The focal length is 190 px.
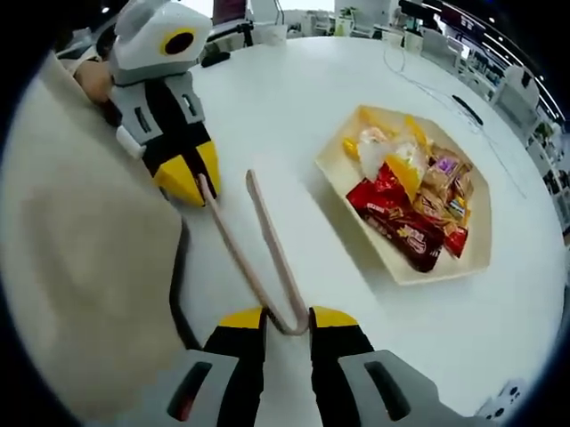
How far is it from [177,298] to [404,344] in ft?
0.66

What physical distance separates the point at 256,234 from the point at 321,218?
57 mm

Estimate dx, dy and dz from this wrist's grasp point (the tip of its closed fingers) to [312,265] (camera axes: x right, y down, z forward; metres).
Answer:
(0.008, -0.020, 0.017)

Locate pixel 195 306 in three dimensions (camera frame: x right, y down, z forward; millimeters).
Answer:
(-79, 74, 136)

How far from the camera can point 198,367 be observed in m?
0.04

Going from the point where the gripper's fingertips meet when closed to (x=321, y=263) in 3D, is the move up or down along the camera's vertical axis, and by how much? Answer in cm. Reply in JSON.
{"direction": "up", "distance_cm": 2.1}

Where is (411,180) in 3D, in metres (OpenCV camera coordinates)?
(0.105, -0.035, 0.133)

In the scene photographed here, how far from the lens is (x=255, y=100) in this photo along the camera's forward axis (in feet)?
0.83

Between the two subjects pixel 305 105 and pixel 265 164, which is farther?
pixel 305 105

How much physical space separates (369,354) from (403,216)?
116 mm

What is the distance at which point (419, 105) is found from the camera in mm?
240

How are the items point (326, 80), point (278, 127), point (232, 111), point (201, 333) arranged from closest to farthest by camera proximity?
1. point (201, 333)
2. point (278, 127)
3. point (232, 111)
4. point (326, 80)

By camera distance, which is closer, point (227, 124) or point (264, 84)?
point (227, 124)

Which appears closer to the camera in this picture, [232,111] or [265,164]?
[265,164]

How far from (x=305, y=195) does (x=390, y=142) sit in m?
0.11

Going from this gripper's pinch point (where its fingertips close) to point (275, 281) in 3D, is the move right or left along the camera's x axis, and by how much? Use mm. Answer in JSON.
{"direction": "left", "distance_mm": 21}

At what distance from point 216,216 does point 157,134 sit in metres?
0.09

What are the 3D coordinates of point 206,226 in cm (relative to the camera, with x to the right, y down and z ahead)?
(-7.7, 0.6, 16.6)

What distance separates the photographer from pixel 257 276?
14.4 cm

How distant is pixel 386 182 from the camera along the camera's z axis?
138mm

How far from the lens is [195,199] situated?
137mm

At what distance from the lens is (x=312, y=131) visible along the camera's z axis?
0.21 metres

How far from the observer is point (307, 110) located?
0.751ft

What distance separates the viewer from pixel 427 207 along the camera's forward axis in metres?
0.14

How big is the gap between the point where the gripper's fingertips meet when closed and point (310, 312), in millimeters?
26

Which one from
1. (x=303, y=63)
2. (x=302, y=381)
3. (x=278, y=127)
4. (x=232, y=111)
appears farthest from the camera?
(x=303, y=63)

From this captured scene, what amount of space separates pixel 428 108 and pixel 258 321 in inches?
16.66
